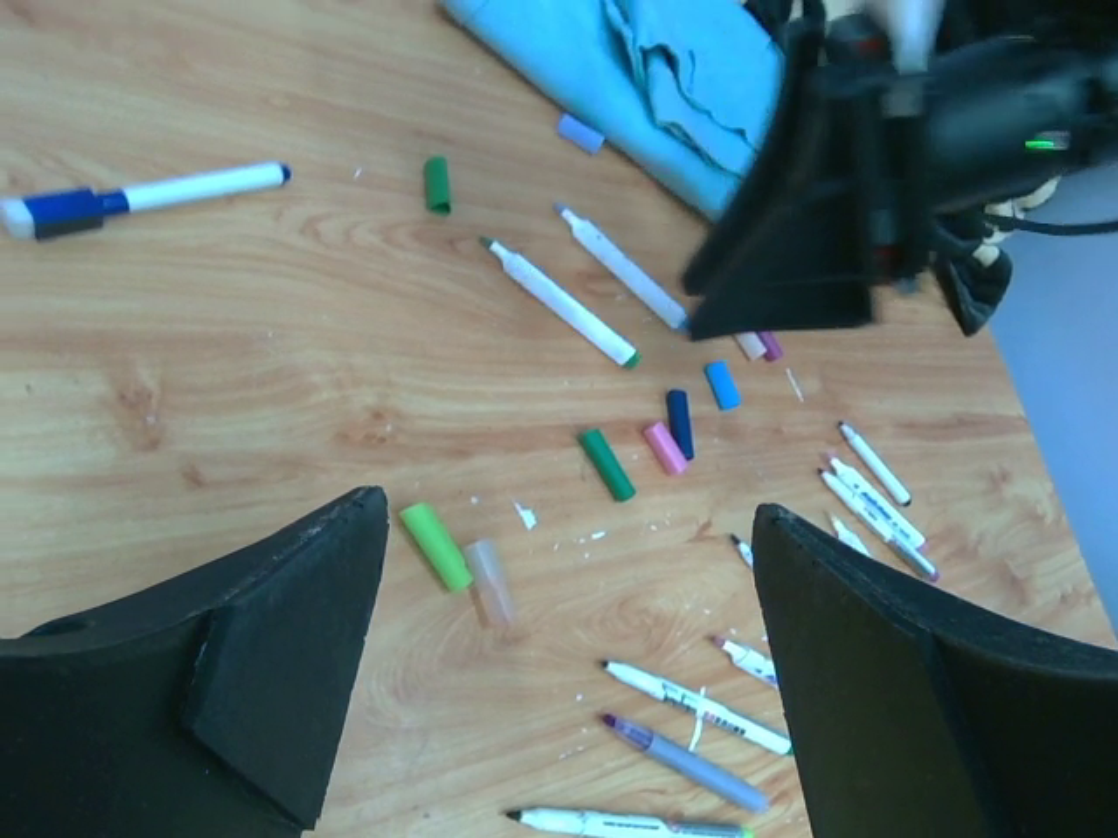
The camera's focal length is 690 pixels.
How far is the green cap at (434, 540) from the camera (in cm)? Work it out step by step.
Actual span ~ 4.2 cm
Endpoints: (411, 506), (466, 587)
Apparent span = sqrt((466 - 411)**2 + (587 - 506)**2) = 98 px
Depth = focal length * actual span / apparent span = 690 * 4.2 / 98 = 29.6 cm
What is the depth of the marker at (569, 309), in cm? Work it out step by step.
Actual span ~ 11.4 cm
Endpoints: (481, 238), (637, 364)
Apparent span = sqrt((637 - 481)**2 + (364 - 238)**2) = 201 px
Depth = focal length * actual span / apparent span = 690 * 11.4 / 201 = 39.1 cm
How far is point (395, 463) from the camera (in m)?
0.30
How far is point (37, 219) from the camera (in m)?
0.24
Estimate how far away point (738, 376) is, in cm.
45.6
